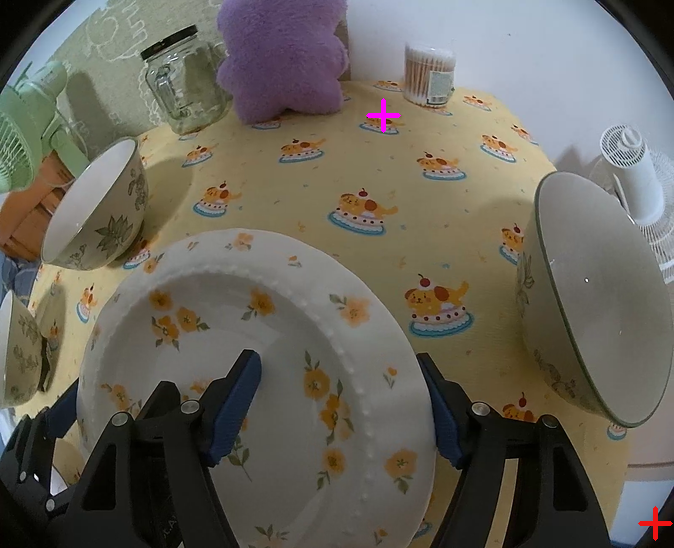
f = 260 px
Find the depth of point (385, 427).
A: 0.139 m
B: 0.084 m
B
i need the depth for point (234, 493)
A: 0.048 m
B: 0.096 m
B
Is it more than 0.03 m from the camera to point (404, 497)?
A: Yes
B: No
A
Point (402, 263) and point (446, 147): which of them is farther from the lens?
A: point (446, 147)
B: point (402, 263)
A
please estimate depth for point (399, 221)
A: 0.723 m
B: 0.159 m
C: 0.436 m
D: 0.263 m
B
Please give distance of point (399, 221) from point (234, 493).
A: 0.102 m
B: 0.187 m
B
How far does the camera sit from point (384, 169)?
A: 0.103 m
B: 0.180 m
B
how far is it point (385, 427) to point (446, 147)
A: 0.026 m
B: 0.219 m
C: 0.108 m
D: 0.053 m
B
